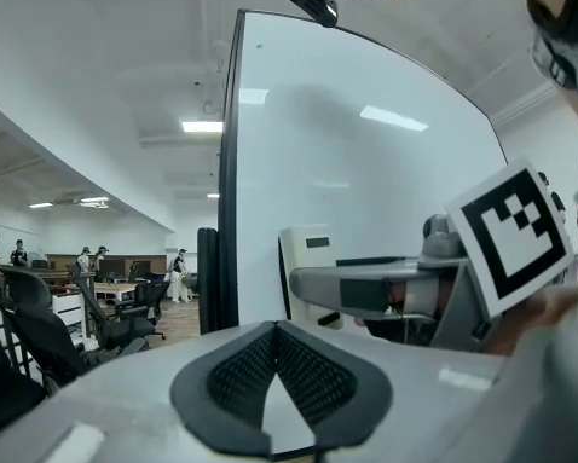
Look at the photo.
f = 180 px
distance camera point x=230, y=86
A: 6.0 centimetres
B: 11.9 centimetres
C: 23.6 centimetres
C
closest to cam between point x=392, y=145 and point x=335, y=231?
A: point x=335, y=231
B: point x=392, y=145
A
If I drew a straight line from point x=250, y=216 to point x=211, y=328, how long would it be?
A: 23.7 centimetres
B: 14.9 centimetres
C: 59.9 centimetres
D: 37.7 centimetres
B
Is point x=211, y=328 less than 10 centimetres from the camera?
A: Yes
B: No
B
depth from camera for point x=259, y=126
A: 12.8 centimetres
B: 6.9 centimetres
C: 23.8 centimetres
C
